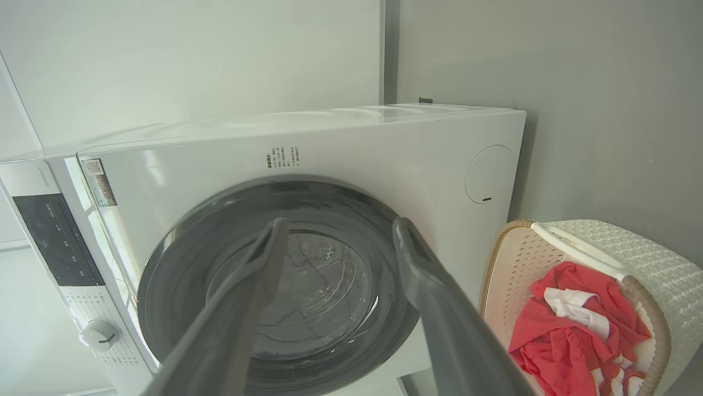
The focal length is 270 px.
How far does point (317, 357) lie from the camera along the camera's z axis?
0.49m

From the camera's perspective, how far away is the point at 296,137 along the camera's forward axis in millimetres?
336

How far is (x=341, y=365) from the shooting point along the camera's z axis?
19.00 inches
